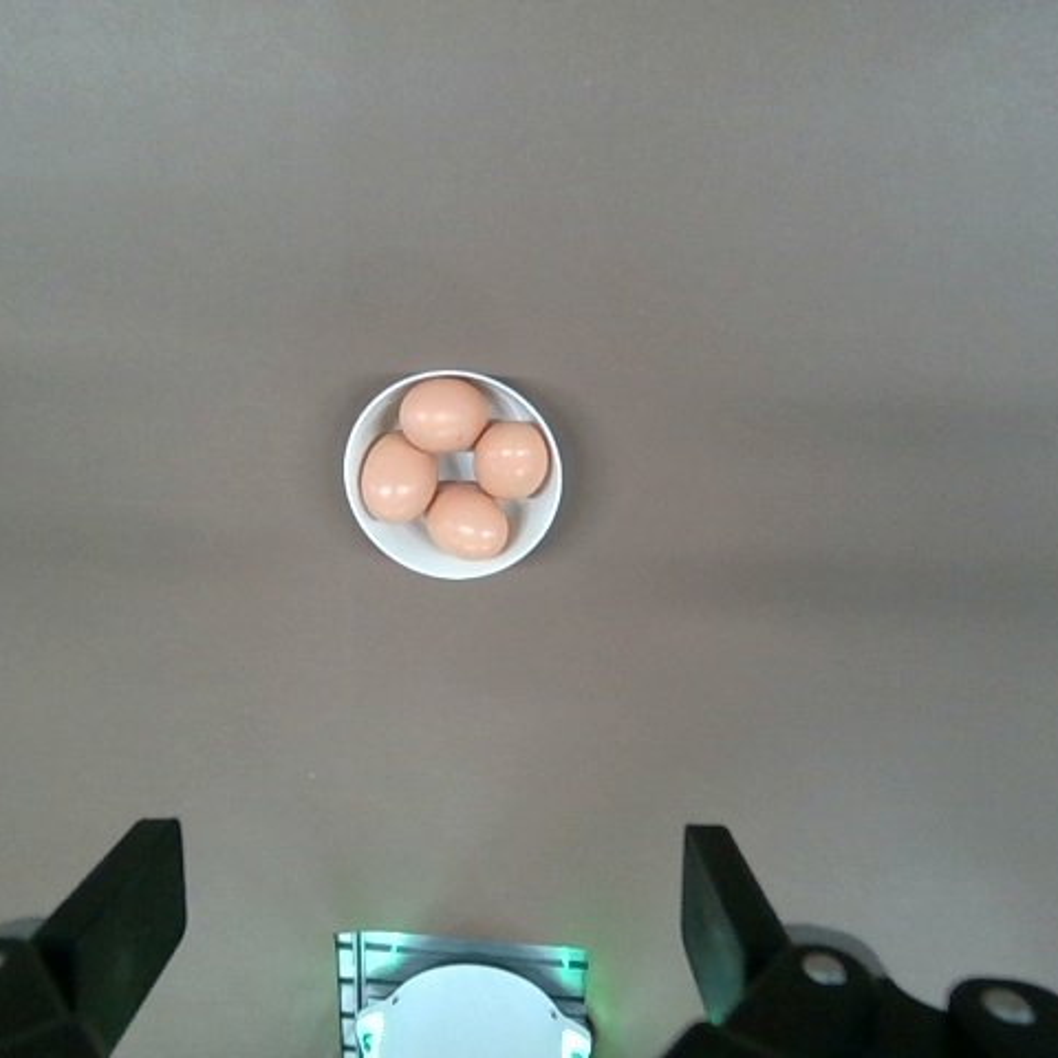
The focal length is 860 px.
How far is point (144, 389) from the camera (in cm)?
50.3
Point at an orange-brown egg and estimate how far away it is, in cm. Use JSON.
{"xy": [470, 527], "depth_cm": 46.7}
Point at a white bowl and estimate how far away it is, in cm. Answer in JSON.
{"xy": [406, 541], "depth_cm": 48.5}
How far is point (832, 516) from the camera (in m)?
0.502
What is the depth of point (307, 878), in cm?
63.7
